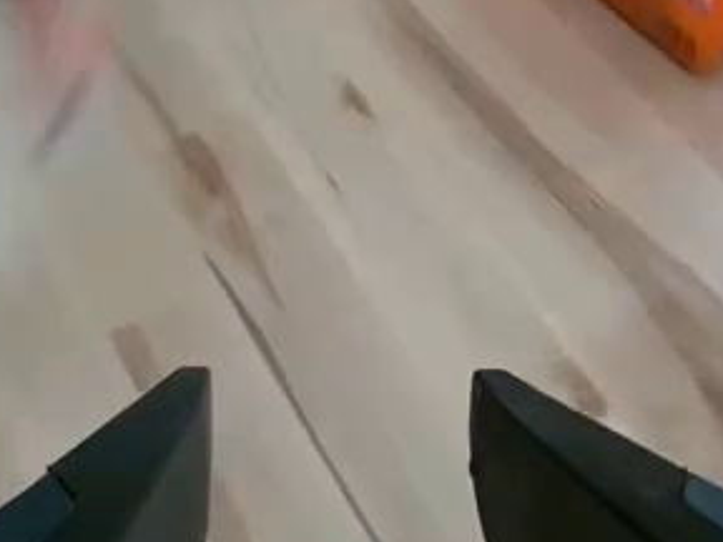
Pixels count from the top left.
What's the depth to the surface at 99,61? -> 34.8 cm
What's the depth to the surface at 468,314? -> 28.5 cm
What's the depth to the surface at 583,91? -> 32.8 cm
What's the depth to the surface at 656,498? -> 7.3 cm
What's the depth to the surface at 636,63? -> 33.4 cm
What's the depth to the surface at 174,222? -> 30.7 cm
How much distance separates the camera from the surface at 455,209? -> 30.5 cm
